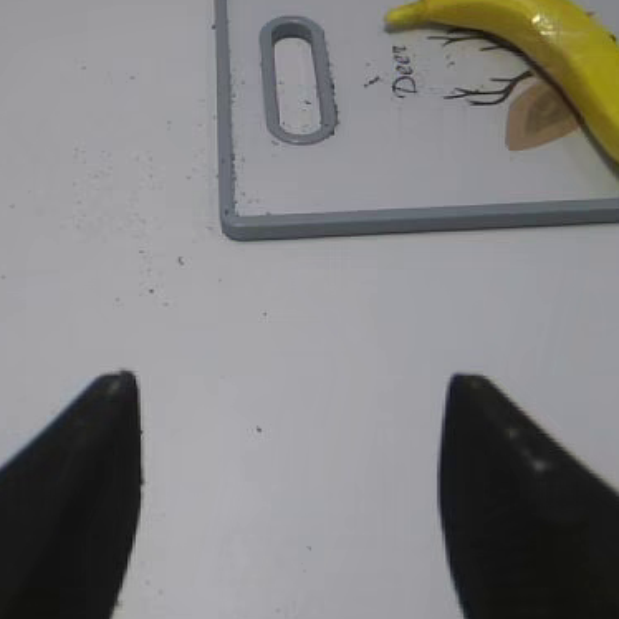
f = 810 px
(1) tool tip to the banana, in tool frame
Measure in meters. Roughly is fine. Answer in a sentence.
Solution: It needs 0.14 m right, 0.02 m up and 0.38 m forward.
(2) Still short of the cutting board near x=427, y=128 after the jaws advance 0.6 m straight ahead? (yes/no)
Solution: no
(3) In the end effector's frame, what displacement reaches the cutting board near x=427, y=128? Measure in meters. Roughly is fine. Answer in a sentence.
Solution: The hand-frame displacement from the fingertips to the cutting board near x=427, y=128 is 0.08 m right, 0.04 m down and 0.34 m forward.
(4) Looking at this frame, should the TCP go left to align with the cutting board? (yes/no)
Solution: no
